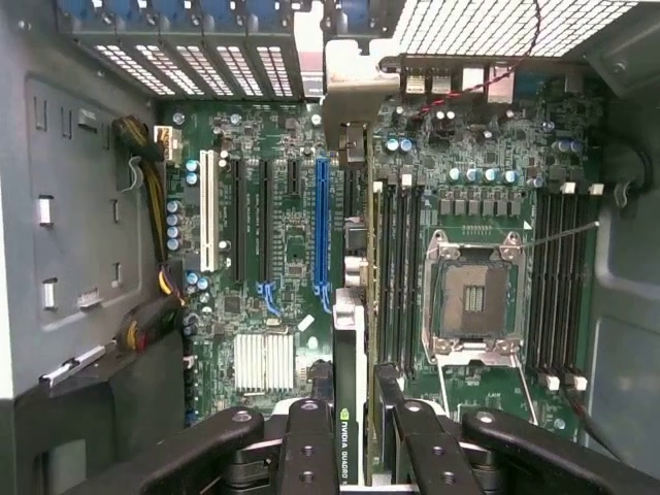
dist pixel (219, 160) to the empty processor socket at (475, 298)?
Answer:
21.8 cm.
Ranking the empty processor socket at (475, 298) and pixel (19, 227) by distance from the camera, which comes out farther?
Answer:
The empty processor socket at (475, 298).
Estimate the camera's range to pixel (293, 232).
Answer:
30.3 cm.
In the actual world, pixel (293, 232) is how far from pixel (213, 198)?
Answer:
6.2 cm.
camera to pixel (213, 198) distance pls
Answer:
28.9 cm.
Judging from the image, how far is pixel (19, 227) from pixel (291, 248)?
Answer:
17.0 cm.
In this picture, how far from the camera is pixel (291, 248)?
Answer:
30.4 cm.
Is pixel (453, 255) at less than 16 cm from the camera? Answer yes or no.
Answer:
No.
